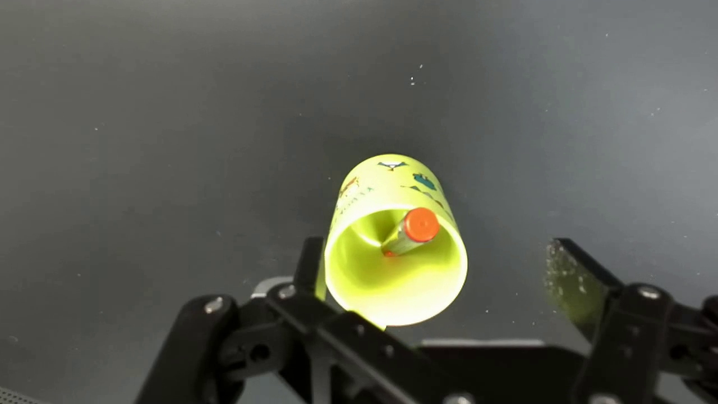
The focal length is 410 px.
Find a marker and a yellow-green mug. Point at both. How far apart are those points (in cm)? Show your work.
Marker: pixel (415, 232), depth: about 21.3 cm
Yellow-green mug: pixel (397, 289), depth: about 29.0 cm
Gap across the image: about 4.6 cm
Depth gap = 29.0 - 21.3 = 7.7 cm
Straight-line distance = sqrt(gap across the image^2 + depth gap^2) = sqrt(4.6^2 + 7.7^2) = 9.0 cm
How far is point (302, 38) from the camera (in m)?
0.29
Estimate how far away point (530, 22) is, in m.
0.28
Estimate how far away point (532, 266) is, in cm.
36.0
